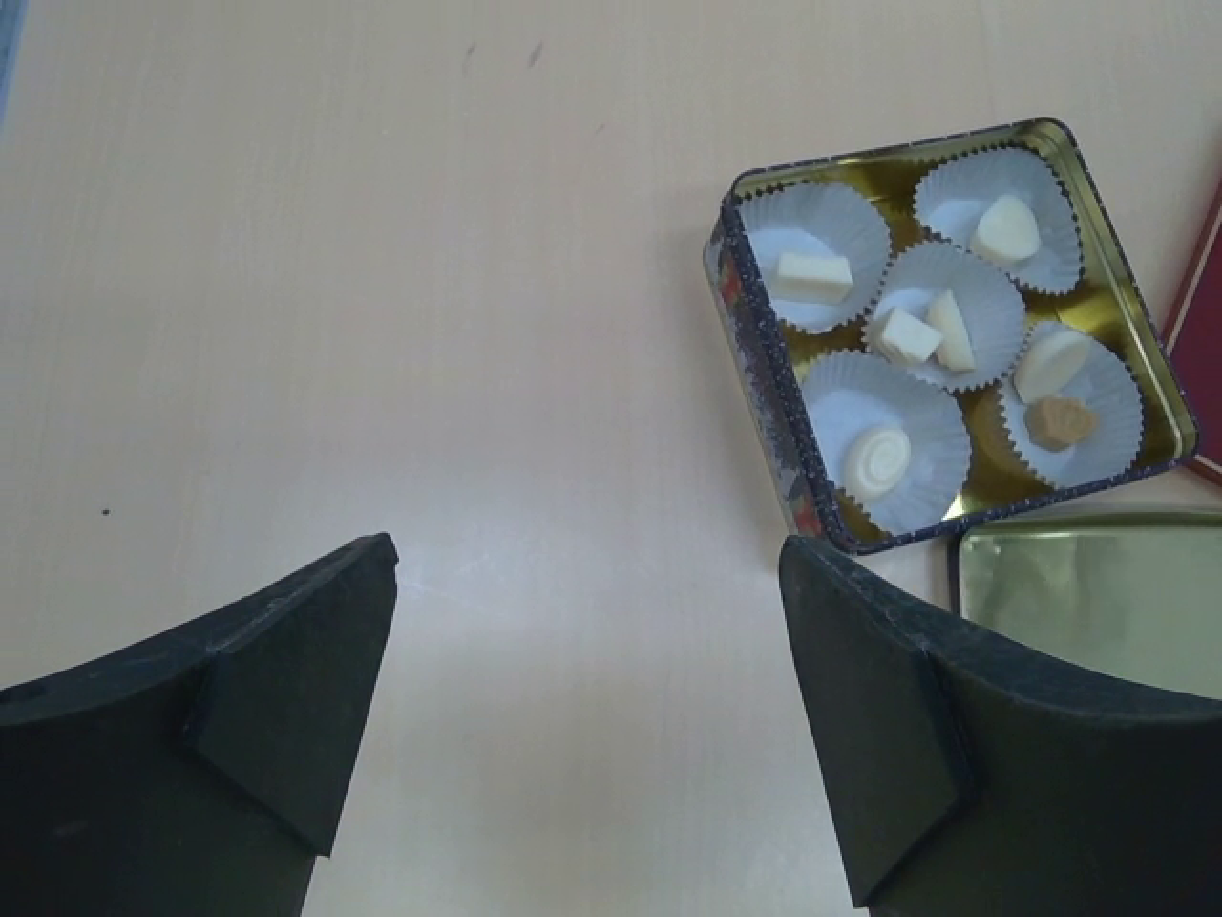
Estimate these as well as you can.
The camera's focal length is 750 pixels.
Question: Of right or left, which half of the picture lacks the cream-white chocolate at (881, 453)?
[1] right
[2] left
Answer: [2] left

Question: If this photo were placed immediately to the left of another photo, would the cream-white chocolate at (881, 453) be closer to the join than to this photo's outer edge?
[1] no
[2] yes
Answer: [2] yes

